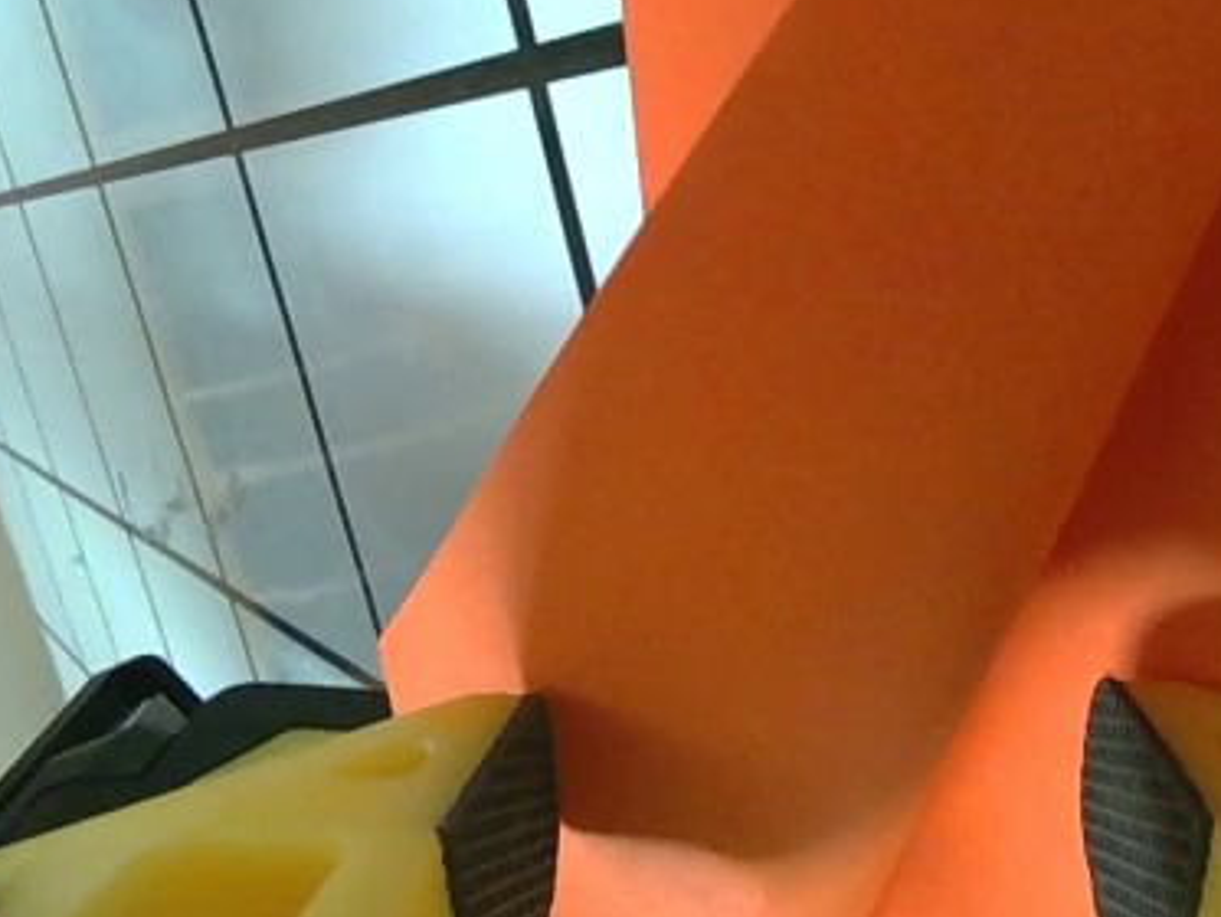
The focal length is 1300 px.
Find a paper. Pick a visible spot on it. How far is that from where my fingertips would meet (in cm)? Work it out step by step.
Where the fingertips would meet: at (823, 753), depth ~ 9.3 cm
Paper: at (1058, 132), depth ~ 6.7 cm
Forward = object depth - fingertip depth = 6.7 - 9.3 = -2.6 cm
Right of the fingertips ~ 1.2 cm
Down from the fingertips ~ -4.2 cm
Total distance = sqrt(forward**2 + right**2 + down**2) = sqrt((-2.6)**2 + 1.2**2 + (-4.2)**2) = 5.1 cm
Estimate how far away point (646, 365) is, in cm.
7.8
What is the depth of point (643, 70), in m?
0.114
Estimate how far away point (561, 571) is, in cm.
8.5
